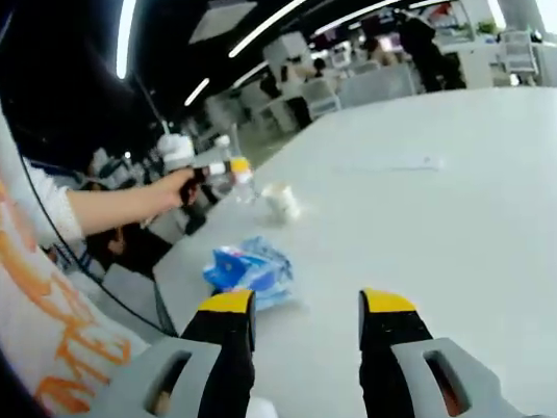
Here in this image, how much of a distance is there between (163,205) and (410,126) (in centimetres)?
70.2

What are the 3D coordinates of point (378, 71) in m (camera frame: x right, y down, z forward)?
(0.503, -0.711, 0.889)

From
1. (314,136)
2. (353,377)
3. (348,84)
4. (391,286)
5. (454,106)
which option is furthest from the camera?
(348,84)

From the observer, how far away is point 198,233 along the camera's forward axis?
0.729 metres

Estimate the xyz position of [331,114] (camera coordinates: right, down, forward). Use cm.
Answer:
(28.8, -52.1, 111.5)

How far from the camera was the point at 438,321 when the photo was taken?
178mm

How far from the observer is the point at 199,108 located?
14.432 feet

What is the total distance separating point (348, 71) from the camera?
10.357ft

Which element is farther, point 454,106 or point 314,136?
point 314,136

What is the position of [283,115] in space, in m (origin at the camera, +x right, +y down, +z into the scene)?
(0.080, -1.871, 4.162)

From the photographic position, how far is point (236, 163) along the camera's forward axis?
0.456m

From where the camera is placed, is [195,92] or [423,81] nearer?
[423,81]

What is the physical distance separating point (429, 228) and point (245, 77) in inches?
185.58

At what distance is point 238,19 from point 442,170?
12.411 feet

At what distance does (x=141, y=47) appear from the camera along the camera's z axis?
212.7 cm

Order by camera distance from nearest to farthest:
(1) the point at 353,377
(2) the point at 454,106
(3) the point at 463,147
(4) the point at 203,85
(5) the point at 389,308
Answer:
1. (5) the point at 389,308
2. (1) the point at 353,377
3. (3) the point at 463,147
4. (2) the point at 454,106
5. (4) the point at 203,85

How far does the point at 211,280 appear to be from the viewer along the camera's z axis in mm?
388

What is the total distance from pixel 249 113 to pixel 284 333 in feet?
15.595

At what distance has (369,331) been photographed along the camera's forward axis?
0.233ft

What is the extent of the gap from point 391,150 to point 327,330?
472mm

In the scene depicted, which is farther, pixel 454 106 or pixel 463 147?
pixel 454 106

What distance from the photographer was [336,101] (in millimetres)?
2592

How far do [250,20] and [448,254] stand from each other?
430.2 centimetres
